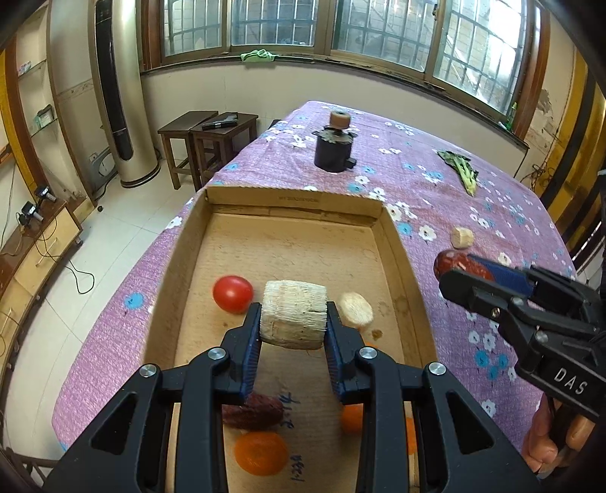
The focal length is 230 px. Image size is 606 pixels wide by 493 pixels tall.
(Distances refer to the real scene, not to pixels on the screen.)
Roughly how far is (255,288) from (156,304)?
87 millimetres

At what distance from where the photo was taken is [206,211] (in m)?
0.240

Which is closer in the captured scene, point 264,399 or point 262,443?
point 262,443

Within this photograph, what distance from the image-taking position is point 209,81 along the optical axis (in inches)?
46.72

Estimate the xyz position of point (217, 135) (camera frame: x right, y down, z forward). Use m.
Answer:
(-0.396, -0.604, 1.107)

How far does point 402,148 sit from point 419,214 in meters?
0.245

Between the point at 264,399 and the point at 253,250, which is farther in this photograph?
the point at 253,250

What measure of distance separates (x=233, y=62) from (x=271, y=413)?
63.14 inches

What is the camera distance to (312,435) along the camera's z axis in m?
0.127

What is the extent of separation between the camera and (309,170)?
1.128 ft

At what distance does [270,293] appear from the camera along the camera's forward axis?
10.6 centimetres

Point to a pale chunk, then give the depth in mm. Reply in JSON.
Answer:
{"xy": [294, 319], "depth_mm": 98}

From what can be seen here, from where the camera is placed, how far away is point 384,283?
0.738 ft

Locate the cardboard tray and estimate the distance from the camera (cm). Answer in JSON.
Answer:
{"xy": [294, 197], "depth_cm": 24.7}

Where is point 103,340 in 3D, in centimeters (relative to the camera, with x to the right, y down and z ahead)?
(-17.4, 8.5, 15.1)

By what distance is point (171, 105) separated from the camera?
4.467ft

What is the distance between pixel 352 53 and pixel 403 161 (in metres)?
1.110

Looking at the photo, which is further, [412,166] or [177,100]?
[177,100]

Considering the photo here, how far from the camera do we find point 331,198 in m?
0.247
